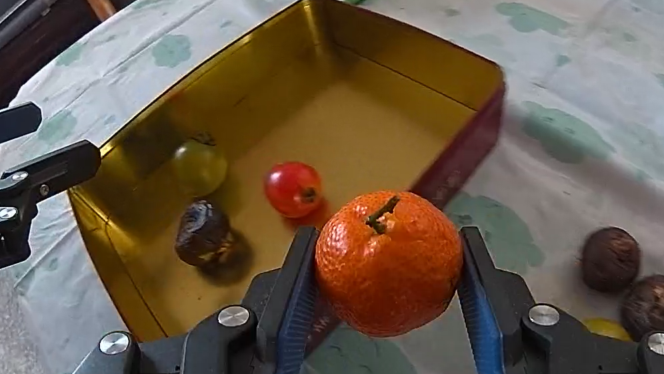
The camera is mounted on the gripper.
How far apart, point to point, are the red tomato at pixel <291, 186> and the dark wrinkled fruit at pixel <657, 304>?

distance from the red tomato at pixel <291, 186> to the dark wrinkled fruit at pixel <657, 304> is roughly 198 mm

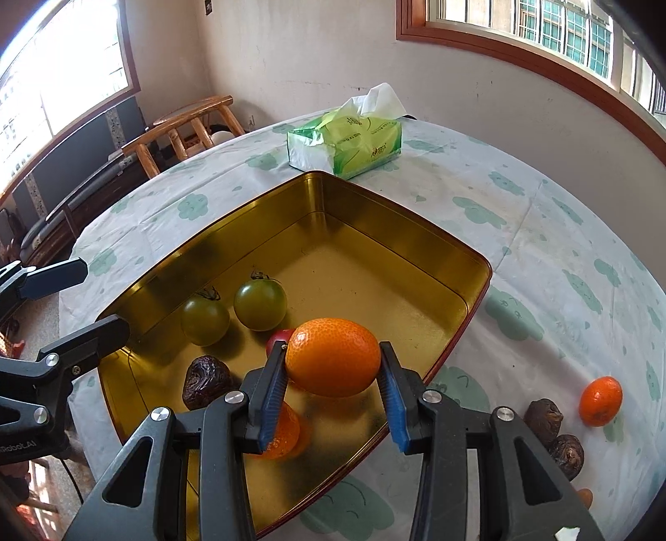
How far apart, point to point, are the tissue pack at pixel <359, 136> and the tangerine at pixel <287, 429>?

distance from the tissue pack at pixel <359, 136> to the tangerine at pixel <287, 429> is roughly 300 mm

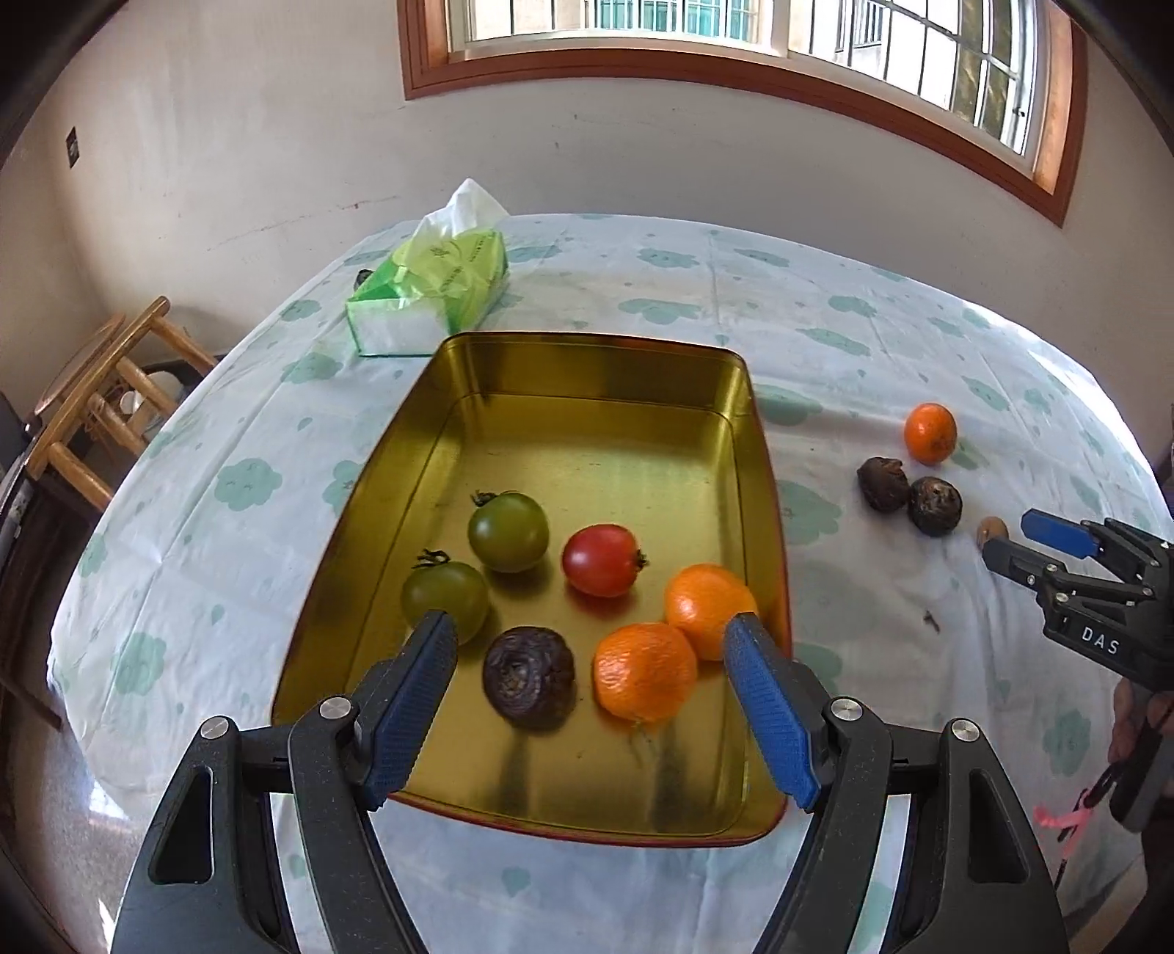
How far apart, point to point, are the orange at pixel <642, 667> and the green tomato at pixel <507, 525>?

distance from the orange at pixel <642, 667> to the green tomato at pixel <507, 525> is roughly 83 mm

